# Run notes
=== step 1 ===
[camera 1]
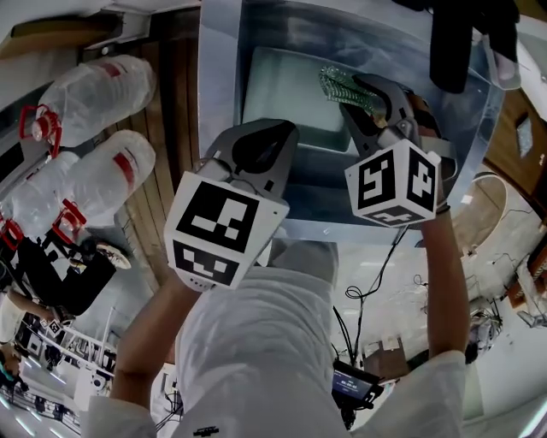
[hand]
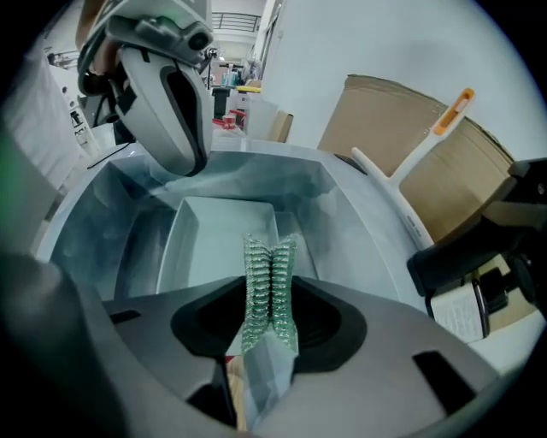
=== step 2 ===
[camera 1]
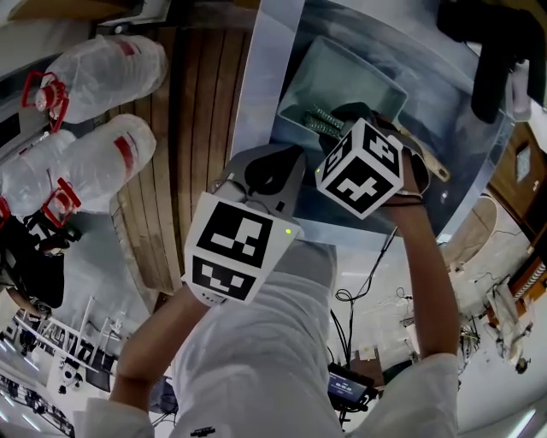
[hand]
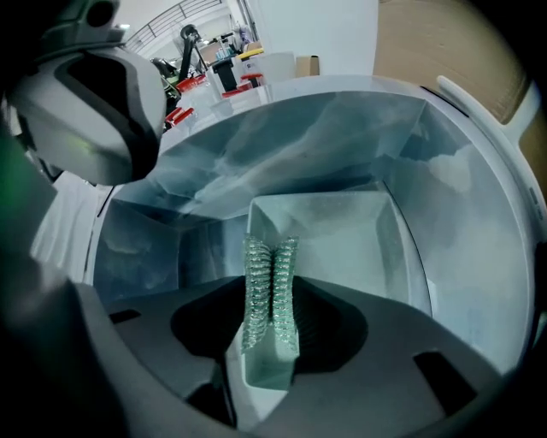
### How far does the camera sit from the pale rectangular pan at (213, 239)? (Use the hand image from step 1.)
Close to 210mm.

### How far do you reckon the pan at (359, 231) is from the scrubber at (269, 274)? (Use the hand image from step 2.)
They're about 123mm apart.

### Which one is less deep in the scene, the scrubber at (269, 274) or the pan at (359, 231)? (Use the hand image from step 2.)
The scrubber is the nearer one.

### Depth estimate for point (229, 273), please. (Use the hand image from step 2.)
Approximately 151mm.

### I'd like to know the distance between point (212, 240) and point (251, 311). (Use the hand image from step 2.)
That's roughly 120mm.

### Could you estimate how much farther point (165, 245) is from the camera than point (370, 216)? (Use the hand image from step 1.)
33mm behind.

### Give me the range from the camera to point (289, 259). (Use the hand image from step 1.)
Estimated at 103mm.

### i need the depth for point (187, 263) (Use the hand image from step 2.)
Approximately 164mm.

